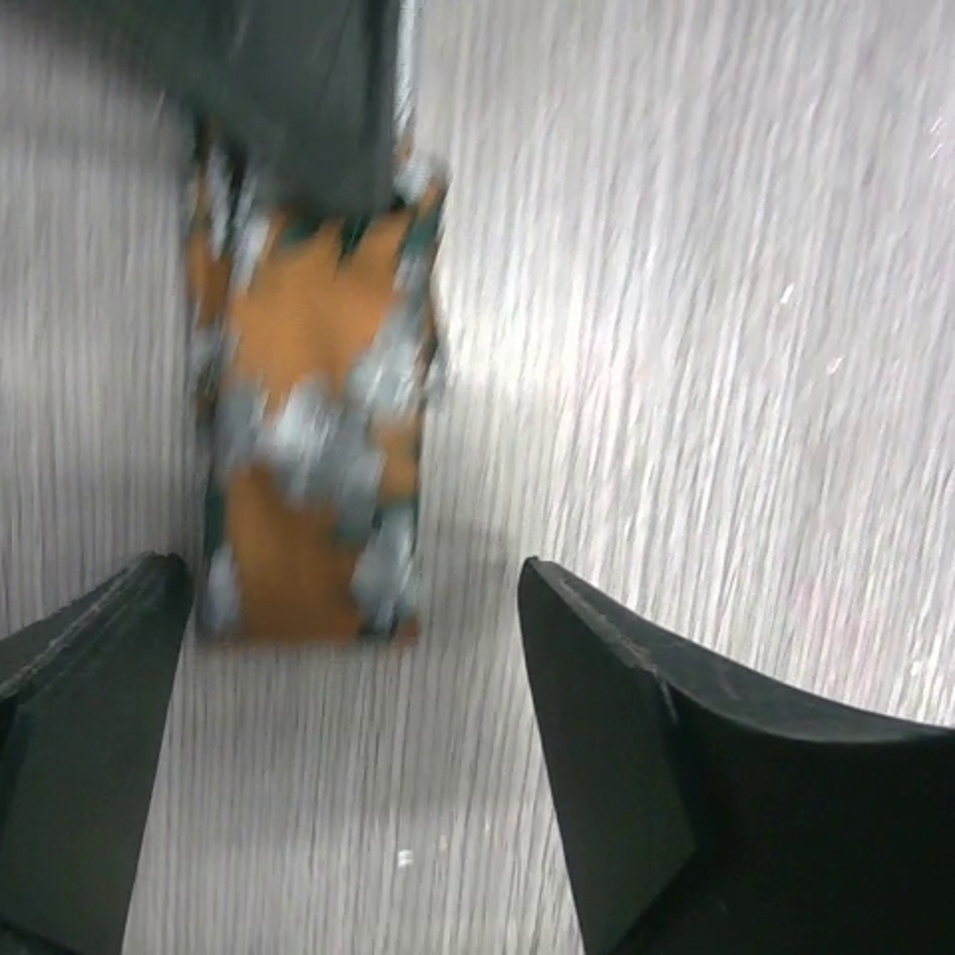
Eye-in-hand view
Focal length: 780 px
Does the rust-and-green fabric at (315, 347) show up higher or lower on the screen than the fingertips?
Higher

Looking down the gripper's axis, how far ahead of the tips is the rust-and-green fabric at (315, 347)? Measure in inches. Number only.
0.5

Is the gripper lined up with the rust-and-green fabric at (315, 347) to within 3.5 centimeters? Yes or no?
No

